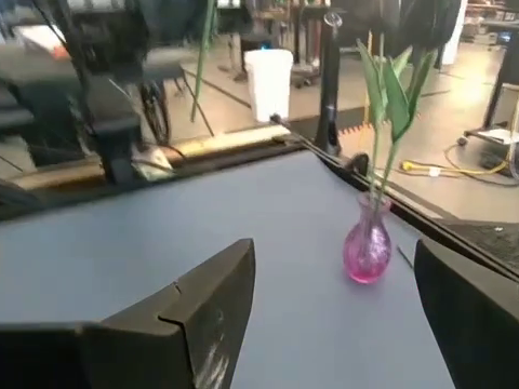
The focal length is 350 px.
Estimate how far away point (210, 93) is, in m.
4.166
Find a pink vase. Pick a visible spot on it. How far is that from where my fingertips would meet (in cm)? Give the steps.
Where the fingertips would meet: at (338, 256), depth ≈ 10.9 cm
Pink vase: at (368, 241), depth ≈ 41.1 cm
Ahead = object depth - fingertip depth = 41.1 - 10.9 = 30.2 cm
Right of the fingertips ≈ 6.4 cm
Down from the fingertips ≈ 3.4 cm
Total distance = sqrt(ahead^2 + right^2 + down^2) = sqrt(30.2^2 + 6.4^2 + 3.4^2) = 31.1 cm
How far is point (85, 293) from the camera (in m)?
0.408
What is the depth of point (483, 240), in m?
0.958
